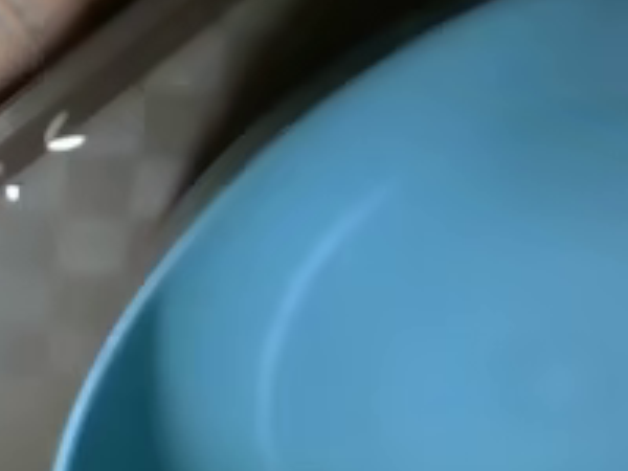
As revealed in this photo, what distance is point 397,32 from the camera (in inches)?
7.02

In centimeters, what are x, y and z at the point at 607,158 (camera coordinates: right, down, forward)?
(4.9, -1.3, 19.8)

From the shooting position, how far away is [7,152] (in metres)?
0.171

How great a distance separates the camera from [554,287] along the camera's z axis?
8.24 inches

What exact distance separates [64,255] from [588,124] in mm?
94

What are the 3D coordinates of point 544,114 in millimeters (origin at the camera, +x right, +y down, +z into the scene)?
(37, -21, 191)

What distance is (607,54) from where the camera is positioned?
0.618ft

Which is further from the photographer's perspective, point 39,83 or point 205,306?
point 205,306

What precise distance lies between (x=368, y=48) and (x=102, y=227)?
5.5 cm

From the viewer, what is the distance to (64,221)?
0.181 m

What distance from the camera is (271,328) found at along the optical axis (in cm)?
19.8

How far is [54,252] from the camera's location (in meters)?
0.183

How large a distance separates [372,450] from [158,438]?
4.6 cm

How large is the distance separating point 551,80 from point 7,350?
0.355ft

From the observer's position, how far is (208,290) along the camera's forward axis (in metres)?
0.188

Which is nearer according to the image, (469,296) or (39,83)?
(39,83)

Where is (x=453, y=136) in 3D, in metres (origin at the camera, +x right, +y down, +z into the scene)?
(0.023, -0.017, 0.188)

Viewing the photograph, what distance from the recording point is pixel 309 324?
0.200 m

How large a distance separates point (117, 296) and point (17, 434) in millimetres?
38

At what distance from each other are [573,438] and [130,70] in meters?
0.120
